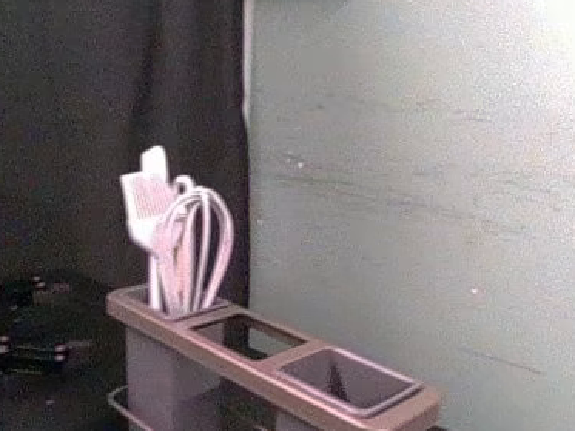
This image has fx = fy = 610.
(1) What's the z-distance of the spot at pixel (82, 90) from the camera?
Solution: 913 mm.
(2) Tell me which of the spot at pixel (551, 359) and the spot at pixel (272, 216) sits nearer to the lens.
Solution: The spot at pixel (551, 359).
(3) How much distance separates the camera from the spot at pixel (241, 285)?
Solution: 1098 mm.
